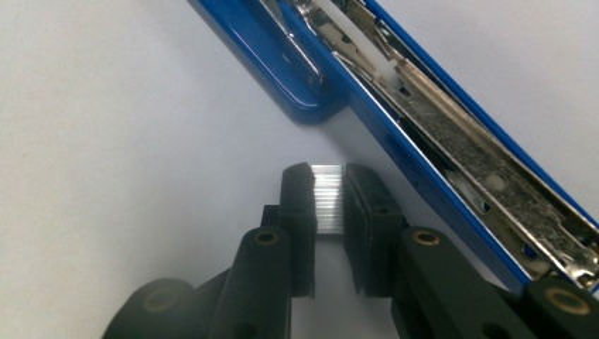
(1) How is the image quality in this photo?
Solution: It is a little soft and grainy, but the main objects are clear enough to make out.
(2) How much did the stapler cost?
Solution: I can't tell the stapler's price from this photo.
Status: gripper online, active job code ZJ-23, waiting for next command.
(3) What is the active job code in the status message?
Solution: ZJ-23
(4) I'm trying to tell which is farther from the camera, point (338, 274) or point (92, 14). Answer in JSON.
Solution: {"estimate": "point (92, 14)"}
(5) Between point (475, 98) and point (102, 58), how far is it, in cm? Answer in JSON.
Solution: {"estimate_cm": 15.6}
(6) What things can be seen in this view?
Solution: An open blue stapler, a staple strip, black gripper fingers
